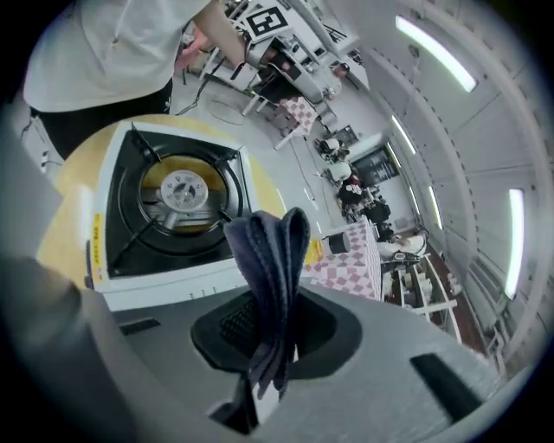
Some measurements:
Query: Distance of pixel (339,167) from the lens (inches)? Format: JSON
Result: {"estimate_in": 119.6}
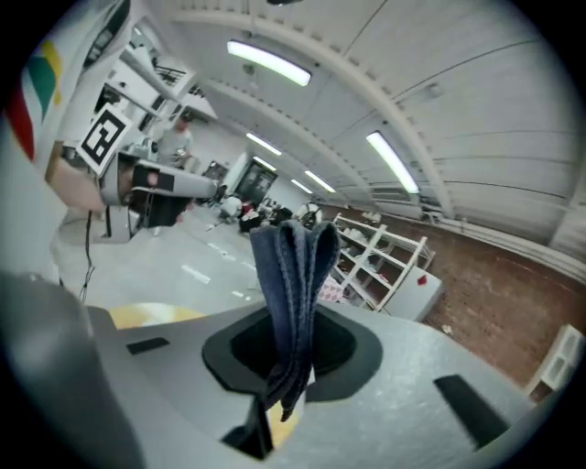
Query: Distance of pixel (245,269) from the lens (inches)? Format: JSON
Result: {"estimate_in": 83.9}
